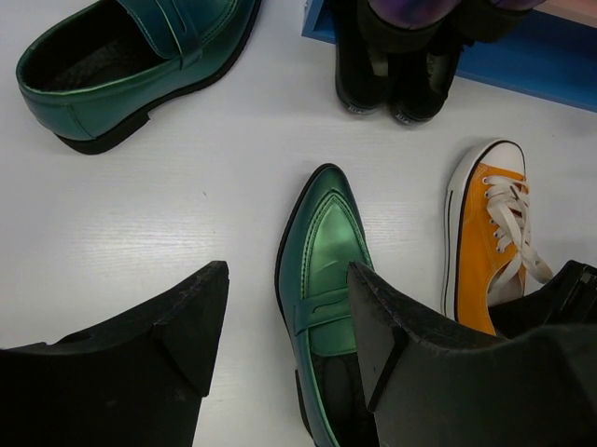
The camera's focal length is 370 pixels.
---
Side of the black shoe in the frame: right.
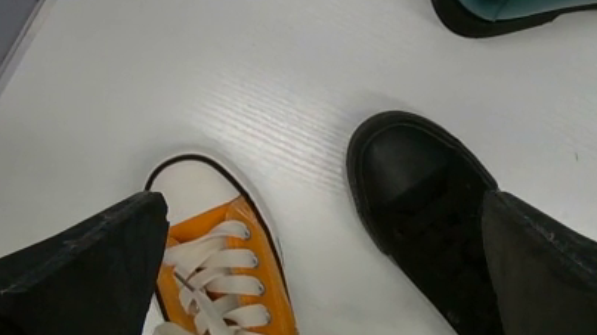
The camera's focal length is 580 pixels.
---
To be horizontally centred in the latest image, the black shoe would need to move left.
